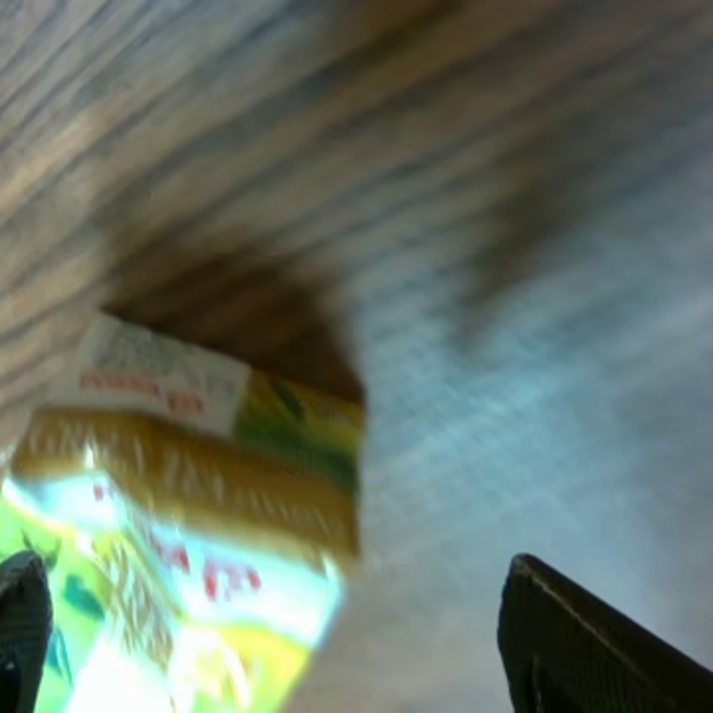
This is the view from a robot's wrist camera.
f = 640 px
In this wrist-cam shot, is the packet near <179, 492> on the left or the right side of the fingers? left
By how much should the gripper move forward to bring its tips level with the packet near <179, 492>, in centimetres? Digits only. 0.6
